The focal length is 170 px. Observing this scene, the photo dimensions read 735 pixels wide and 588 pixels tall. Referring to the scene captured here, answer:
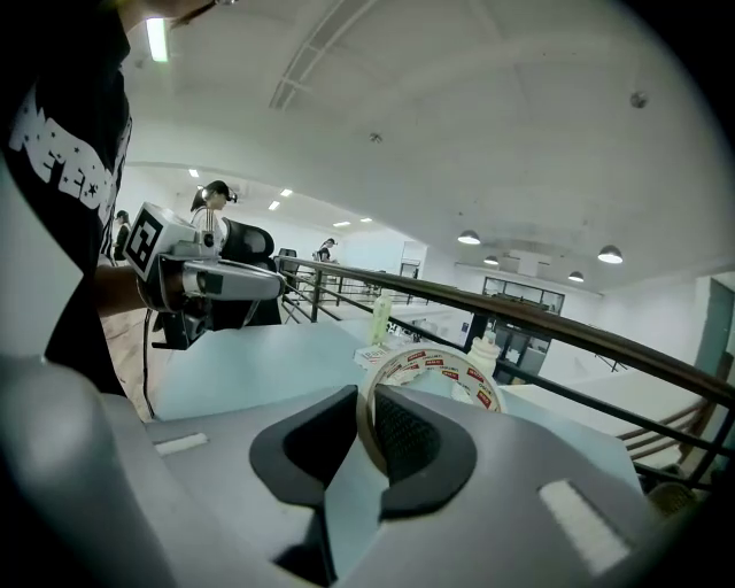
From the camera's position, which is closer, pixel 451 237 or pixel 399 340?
pixel 399 340

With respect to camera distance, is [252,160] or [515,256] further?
[515,256]

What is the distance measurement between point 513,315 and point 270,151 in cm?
368.4

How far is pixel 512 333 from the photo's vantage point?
614.1 centimetres

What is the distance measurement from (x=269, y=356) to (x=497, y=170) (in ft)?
14.721

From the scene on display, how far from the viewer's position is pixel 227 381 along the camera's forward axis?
320mm

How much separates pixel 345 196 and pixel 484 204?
3612 millimetres

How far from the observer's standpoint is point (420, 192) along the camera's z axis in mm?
3878

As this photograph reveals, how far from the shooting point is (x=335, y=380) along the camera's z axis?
0.426 meters

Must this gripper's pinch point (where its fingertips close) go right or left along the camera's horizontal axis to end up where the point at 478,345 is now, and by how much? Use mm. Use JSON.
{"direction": "right", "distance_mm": 279}

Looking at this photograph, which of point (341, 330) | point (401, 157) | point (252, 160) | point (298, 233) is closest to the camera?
point (341, 330)

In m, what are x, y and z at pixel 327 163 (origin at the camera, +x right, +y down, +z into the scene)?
(-0.706, -2.492, 2.713)

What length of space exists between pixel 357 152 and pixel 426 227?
9.375ft

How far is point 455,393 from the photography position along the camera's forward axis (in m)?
0.399

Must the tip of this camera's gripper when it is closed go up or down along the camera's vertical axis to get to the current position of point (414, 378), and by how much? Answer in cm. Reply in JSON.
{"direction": "down", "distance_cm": 18.6}

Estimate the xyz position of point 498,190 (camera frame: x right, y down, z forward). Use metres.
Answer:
(3.042, -2.484, 3.037)

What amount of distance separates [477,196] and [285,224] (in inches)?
260.27

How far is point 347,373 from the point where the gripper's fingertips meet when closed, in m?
0.397

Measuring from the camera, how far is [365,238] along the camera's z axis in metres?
6.225

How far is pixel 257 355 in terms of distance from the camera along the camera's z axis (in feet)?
1.491

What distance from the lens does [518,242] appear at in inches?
191.38

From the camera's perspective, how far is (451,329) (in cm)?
767.7

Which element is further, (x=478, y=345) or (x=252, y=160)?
(x=252, y=160)

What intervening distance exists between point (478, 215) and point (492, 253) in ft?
7.093

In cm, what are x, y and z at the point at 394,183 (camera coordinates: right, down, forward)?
(63.7, -259.1, 347.4)

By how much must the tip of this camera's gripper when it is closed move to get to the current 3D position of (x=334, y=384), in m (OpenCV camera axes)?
(-0.073, 0.165, 0.307)

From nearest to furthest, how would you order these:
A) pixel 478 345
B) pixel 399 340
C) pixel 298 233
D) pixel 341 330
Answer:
pixel 478 345, pixel 399 340, pixel 341 330, pixel 298 233
